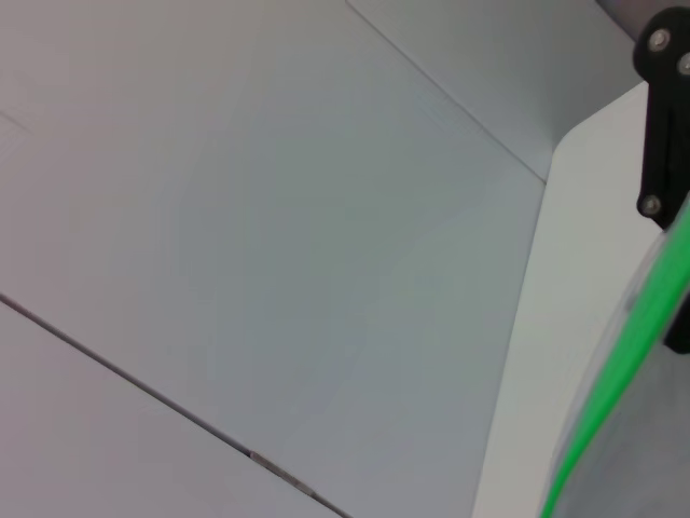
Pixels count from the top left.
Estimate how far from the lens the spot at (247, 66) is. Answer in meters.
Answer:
0.467 metres
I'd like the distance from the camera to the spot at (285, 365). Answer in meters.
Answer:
0.406 metres
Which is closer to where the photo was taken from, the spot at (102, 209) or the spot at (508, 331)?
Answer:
the spot at (102, 209)
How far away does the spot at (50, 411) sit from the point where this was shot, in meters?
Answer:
0.327 metres
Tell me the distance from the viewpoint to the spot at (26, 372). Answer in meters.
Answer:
0.327 metres
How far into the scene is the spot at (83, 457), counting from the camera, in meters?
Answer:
0.329 metres
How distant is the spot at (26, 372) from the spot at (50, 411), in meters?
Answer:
0.022 metres
